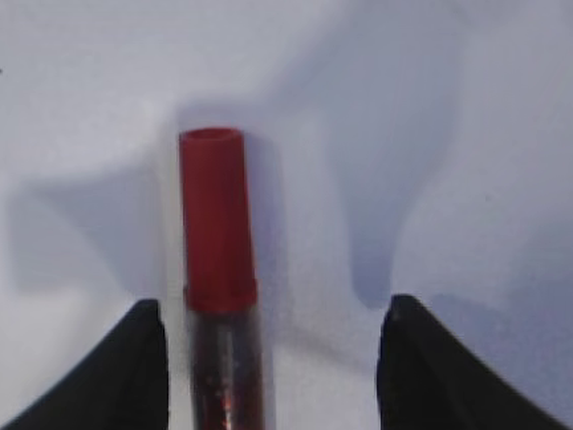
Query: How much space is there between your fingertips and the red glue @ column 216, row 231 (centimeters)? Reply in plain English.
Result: The Euclidean distance from the gripper fingertips to the red glue @ column 216, row 231 is 1.9 centimeters.
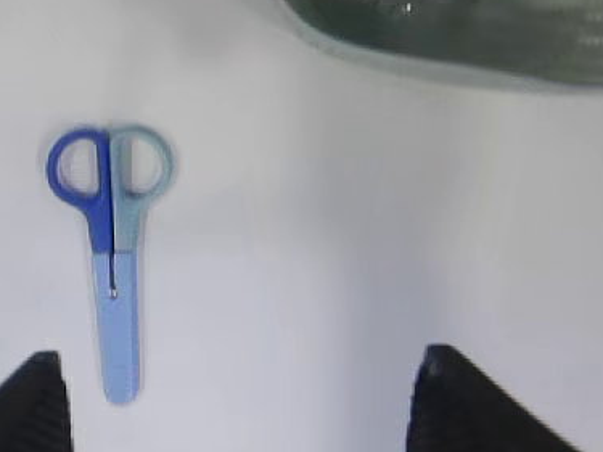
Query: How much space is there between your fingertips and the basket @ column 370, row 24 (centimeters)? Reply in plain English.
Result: The Euclidean distance from the gripper fingertips to the basket @ column 370, row 24 is 24.6 centimeters.
